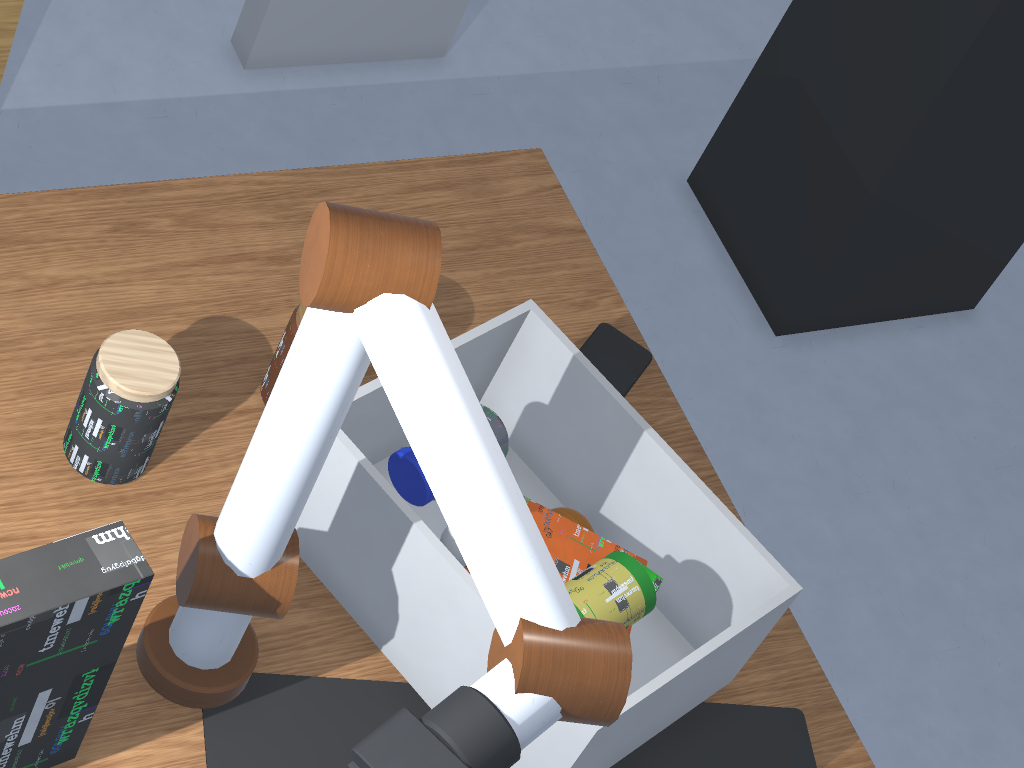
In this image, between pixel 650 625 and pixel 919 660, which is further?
pixel 919 660

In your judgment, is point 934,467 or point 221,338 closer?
point 221,338

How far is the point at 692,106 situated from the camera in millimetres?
4462

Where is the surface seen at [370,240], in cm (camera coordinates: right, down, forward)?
(-10.7, -10.9, 192.1)

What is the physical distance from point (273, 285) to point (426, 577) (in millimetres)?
476

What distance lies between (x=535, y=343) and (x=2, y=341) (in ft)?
1.735

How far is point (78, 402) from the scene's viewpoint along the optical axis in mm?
2388

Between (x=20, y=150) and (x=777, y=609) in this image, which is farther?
(x=20, y=150)

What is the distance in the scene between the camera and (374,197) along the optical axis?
110.33 inches

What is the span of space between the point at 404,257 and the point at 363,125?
7.352ft

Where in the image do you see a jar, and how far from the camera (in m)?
(122, 407), 2.338 m

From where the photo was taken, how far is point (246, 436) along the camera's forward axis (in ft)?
8.298

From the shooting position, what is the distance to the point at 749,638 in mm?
2428

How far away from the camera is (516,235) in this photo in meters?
2.844

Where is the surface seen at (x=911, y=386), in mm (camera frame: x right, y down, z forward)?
(665, 4, 4209)

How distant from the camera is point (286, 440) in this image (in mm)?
2065

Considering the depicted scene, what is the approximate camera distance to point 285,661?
2.378m

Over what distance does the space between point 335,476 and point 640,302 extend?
1795 mm
